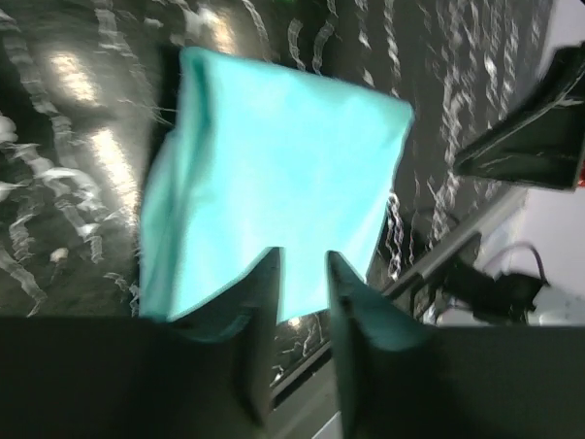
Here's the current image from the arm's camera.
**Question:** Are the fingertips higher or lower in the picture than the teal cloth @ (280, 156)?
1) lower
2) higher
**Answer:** 1

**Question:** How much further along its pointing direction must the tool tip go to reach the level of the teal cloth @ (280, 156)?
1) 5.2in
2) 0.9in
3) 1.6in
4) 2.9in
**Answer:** 1

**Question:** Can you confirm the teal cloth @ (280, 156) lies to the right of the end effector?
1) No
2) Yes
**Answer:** 1

